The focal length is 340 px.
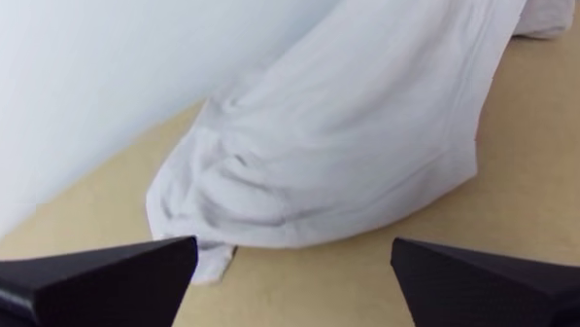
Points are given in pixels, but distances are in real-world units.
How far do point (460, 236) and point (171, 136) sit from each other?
1.144ft

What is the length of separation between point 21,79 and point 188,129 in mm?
242

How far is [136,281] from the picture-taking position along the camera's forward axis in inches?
2.73

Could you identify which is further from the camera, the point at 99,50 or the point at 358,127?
the point at 99,50

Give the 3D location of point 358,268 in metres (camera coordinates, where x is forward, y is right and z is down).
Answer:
(0.222, 0.047, 0.072)

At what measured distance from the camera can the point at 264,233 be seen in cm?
26.0

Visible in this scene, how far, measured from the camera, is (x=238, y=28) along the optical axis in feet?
1.54

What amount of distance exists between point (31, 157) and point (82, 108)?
4.12 inches

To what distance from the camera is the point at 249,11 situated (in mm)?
464

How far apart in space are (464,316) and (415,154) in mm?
222

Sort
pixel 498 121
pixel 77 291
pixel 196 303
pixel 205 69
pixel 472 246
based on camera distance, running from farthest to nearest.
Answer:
pixel 205 69
pixel 498 121
pixel 196 303
pixel 472 246
pixel 77 291

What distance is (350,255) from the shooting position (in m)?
0.23

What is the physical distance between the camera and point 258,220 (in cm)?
27.0

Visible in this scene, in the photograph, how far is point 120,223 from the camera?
0.32 meters

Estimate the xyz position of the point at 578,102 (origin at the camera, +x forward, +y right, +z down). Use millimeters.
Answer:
(264, 319, -66)

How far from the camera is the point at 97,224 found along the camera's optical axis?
0.33m

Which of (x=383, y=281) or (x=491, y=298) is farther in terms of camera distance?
(x=383, y=281)

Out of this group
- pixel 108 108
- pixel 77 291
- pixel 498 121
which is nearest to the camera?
pixel 77 291

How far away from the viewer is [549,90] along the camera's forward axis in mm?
289

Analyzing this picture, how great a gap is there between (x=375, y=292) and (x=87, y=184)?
38.0cm

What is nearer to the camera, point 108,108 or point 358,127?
point 358,127

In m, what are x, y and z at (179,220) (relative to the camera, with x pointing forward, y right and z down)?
(0.288, -0.099, 0.051)

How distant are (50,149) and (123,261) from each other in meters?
0.43
